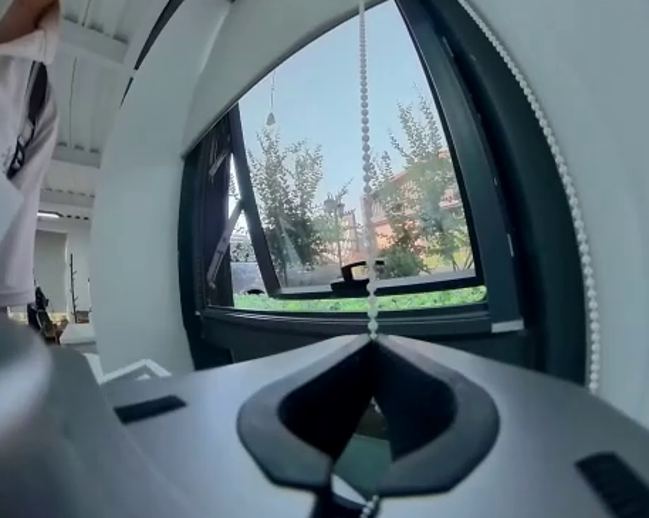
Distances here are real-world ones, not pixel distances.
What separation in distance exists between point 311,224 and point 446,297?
40.1 cm

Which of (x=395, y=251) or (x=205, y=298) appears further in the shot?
(x=205, y=298)

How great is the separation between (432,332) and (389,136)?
0.413m

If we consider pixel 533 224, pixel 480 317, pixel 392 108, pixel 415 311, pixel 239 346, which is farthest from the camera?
pixel 239 346

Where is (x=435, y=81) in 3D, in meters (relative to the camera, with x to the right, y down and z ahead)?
(0.128, -0.221, 0.187)

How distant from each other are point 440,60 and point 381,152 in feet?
0.851

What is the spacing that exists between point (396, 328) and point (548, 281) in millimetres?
164

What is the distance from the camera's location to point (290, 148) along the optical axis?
594mm

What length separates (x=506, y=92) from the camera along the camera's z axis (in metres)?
0.116

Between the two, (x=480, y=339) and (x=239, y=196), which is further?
(x=239, y=196)

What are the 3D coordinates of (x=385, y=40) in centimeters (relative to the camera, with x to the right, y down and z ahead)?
(11.9, -53.0, 35.0)

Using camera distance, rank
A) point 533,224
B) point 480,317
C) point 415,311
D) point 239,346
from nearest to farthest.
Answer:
point 533,224
point 480,317
point 415,311
point 239,346

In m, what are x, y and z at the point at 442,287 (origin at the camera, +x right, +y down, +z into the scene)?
(0.255, 0.069, 0.426)

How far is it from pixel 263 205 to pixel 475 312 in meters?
0.676

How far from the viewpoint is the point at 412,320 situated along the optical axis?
9.11 inches

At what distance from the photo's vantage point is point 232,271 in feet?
2.293

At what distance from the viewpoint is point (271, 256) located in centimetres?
73.8

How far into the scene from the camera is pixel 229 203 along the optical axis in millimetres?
704

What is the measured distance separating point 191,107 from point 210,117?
0.216m

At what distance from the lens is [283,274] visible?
28.53 inches

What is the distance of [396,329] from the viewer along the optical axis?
23.5 cm

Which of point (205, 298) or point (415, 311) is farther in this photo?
point (205, 298)

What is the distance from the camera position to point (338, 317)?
0.308 meters
